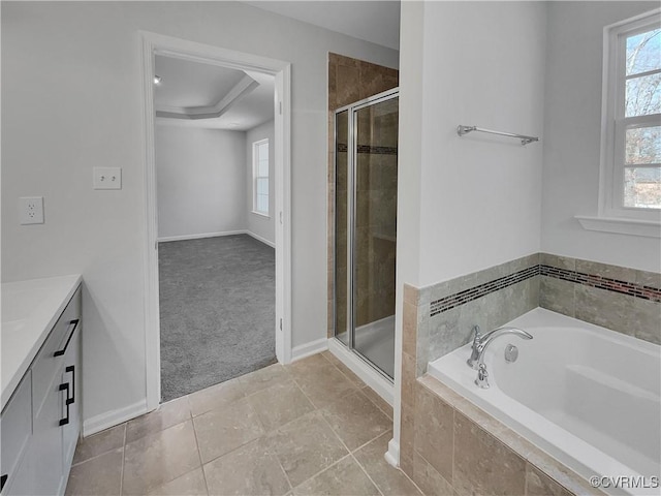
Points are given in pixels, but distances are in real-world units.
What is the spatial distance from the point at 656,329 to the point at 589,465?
3.75 feet

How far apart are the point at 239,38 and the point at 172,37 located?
1.27 feet

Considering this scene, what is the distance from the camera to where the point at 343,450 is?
67.1 inches

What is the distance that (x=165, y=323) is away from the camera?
312 cm

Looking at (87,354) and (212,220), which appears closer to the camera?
(87,354)

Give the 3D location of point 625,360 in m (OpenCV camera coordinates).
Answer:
(1.48, 0.56, 1.71)

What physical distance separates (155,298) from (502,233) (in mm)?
1982

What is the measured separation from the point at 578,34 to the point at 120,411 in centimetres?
329

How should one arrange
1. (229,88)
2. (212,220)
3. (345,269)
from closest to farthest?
1. (345,269)
2. (229,88)
3. (212,220)

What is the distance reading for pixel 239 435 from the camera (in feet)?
5.90

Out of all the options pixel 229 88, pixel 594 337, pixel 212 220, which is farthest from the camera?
pixel 212 220

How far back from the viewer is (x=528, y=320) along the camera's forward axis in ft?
6.56

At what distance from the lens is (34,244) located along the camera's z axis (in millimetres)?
1603

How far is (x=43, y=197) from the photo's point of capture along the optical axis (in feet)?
5.26

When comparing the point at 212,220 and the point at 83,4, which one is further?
the point at 212,220

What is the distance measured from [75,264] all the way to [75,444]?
867 mm

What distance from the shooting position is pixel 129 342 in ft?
6.19

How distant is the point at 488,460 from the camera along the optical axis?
46.7 inches

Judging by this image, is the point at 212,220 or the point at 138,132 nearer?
the point at 138,132

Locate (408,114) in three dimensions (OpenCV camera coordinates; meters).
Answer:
(0.33, -0.57, 1.45)

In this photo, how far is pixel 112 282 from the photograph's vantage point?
181 centimetres

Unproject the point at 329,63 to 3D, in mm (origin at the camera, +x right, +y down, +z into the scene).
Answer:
(-4, -1330, 2457)

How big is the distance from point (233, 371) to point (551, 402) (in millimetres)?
1926
